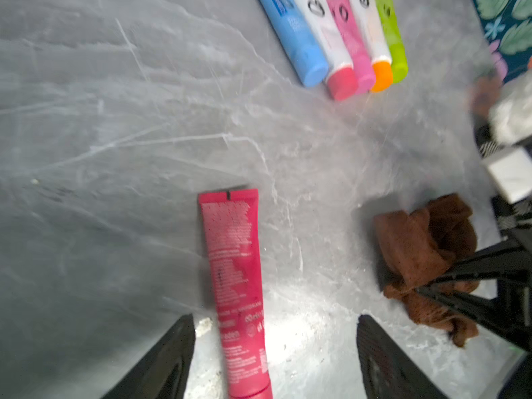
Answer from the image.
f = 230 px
Input: Which way, left or right, should the red toothpaste tube at 228,209 be dragged across the image to reach the pink toothpaste tube at 354,45?
Output: right
Input: Should the brown cloth at 428,238 be moved right or left so that it lands in the horizontal middle of the photo?
Output: left
Input: From the brown cloth at 428,238, is the pink toothpaste tube at 354,45 down or up in the frame?
Output: up
Input: Tell me whether the pink toothpaste tube at 354,45 has to head closer to the camera or farther from the camera to reach the red toothpaste tube at 228,209.
Output: closer
